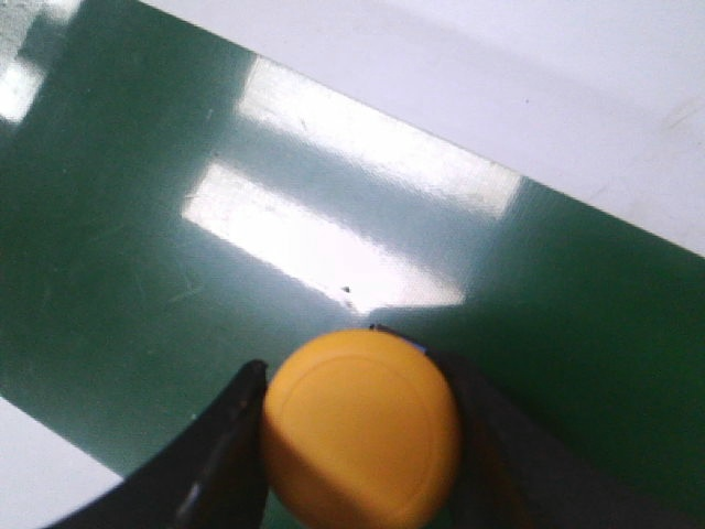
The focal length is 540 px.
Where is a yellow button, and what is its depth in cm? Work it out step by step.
Pixel: (360, 429)
Edges: (262, 429), (458, 429)
Apparent size = 458 − 262 = 196 px
True size ≈ 3.5 cm
Depth = focal length × true size ÷ apparent size = 540 × 3.5 ÷ 196 = 9.6 cm
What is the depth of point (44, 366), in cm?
19.0
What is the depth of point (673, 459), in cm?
15.8
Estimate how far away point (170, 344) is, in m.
0.184
